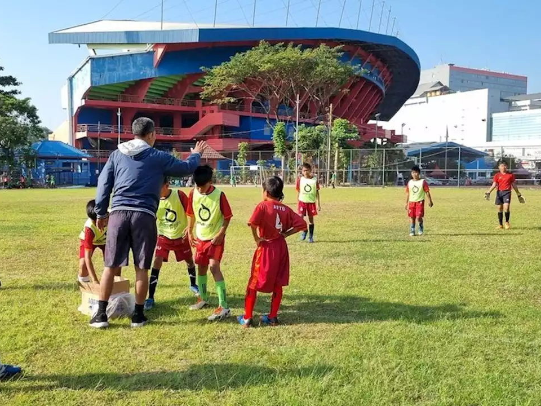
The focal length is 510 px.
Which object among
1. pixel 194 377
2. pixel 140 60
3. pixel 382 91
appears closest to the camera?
pixel 194 377

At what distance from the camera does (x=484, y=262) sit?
8.35 meters

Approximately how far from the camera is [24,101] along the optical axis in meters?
44.3

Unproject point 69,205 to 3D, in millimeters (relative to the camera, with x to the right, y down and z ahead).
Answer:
(-8589, 107, 21072)

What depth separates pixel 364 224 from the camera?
551 inches

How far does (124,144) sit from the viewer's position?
4.70 m

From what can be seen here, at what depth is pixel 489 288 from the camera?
259 inches

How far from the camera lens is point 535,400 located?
11.3 ft

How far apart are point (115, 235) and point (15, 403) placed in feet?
5.63

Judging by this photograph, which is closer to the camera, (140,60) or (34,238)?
(34,238)

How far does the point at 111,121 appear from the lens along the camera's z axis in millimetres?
60787

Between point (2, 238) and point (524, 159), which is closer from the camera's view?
point (2, 238)

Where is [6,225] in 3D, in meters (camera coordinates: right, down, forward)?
(-7.10, 0.61, 13.18)

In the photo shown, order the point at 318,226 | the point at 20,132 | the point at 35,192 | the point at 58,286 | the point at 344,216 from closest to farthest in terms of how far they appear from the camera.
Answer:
the point at 58,286 → the point at 318,226 → the point at 344,216 → the point at 35,192 → the point at 20,132

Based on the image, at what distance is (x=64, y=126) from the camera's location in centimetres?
7674

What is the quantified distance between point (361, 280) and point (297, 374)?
3.41m

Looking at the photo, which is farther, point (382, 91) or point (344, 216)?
point (382, 91)

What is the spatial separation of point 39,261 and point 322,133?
133 ft

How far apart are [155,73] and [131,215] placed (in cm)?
5643

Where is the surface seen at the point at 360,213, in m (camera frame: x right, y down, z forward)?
(3.04, 0.35, 17.44)

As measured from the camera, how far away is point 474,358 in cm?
413

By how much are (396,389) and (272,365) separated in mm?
939

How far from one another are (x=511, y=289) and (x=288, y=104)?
180ft
